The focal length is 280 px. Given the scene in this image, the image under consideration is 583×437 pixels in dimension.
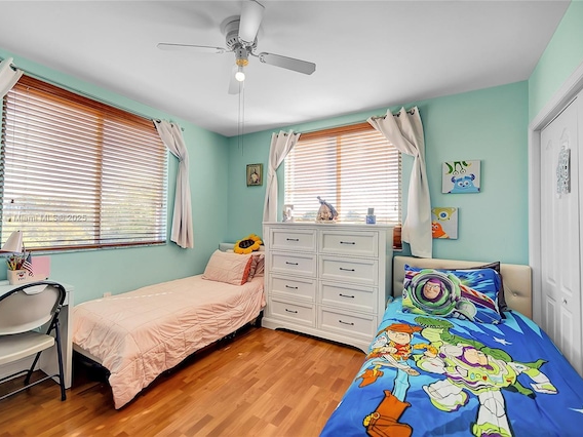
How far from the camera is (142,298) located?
258 centimetres

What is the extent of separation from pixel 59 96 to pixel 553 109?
3.85 m

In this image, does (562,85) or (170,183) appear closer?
(562,85)

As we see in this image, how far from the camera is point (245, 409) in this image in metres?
1.86

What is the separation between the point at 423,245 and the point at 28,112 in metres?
3.71

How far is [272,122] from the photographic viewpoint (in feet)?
11.8

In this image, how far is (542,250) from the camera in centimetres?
235

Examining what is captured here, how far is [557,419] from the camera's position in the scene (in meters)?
1.07

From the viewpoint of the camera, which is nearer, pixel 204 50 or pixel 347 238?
pixel 204 50

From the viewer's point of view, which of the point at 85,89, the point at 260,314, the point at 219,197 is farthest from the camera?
the point at 219,197

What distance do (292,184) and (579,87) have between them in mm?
2684

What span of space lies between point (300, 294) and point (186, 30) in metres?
2.58

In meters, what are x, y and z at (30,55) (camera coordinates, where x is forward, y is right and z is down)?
(2.12, -2.05, -1.28)

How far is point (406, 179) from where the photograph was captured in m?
3.02

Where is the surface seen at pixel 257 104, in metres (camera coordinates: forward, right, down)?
(3.03, -0.38, -1.25)

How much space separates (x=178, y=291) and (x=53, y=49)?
89.0 inches

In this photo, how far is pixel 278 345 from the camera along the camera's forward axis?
9.31ft

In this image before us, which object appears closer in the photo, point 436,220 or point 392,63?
point 392,63

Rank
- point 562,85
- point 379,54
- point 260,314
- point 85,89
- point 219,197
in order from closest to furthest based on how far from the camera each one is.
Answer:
1. point 562,85
2. point 379,54
3. point 85,89
4. point 260,314
5. point 219,197

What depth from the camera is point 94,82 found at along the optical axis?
2.55 m

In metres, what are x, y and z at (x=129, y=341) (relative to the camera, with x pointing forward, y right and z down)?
(1.89, -1.12, 0.85)

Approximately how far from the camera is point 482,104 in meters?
2.68

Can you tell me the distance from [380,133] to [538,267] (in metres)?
1.89
